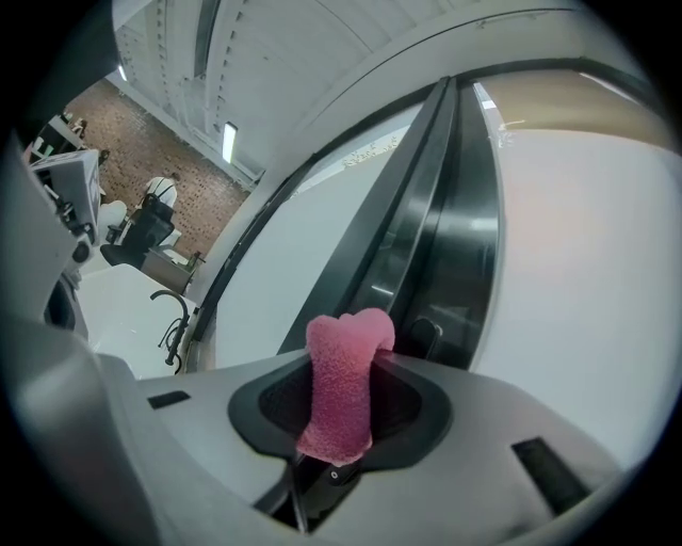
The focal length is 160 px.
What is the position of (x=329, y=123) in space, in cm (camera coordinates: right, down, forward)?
(-11.5, -139.9, 125.0)

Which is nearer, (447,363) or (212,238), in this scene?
(447,363)

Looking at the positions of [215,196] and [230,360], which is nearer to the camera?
[230,360]

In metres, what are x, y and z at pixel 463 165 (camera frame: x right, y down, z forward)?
(0.193, -0.162, 0.195)

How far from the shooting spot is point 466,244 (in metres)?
0.147

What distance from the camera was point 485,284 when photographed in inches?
4.66

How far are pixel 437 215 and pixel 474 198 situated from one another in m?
0.057

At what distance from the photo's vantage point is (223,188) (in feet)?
8.790

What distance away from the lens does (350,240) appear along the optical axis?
0.198 metres

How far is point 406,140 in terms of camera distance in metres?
0.257

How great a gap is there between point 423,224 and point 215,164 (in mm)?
4074

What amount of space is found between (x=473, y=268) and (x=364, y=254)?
0.112 metres

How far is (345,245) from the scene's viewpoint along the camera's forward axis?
19.9 centimetres

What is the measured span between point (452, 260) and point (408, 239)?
0.171 ft

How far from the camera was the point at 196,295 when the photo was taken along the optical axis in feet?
5.916

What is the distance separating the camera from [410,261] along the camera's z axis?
0.483 ft

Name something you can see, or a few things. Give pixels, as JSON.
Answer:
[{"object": "cloth", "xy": [343, 400]}]

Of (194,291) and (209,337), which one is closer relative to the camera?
(209,337)
